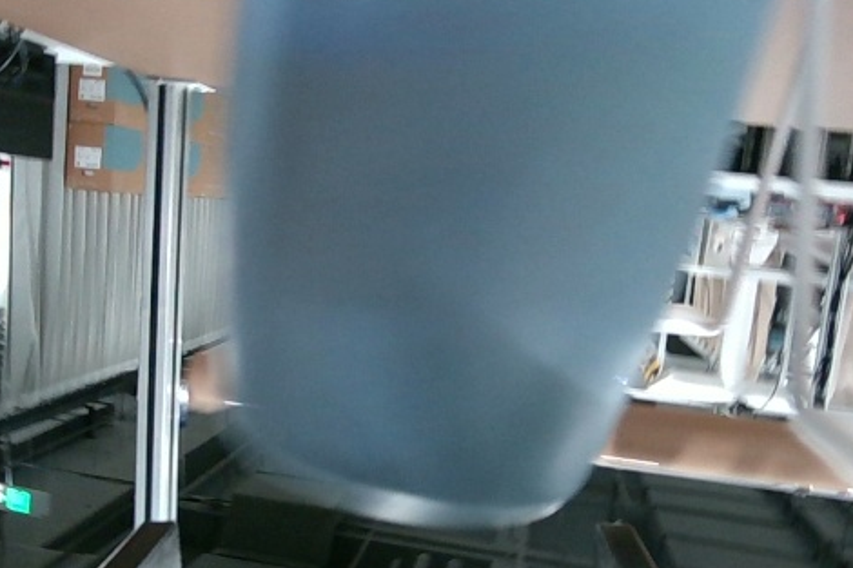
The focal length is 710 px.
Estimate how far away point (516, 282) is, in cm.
15.7
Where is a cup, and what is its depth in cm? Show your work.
Location: (480, 184)
Edges: (232, 179), (702, 192)
Size in pixels = sqrt((702 - 232)**2 + (192 - 179)**2) = 470 px
Actual size ~ 10.7 cm
Depth = focal length * actual size / size in pixels = 710 * 10.7 / 470 = 16.2 cm
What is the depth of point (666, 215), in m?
0.157
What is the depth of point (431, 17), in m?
0.150
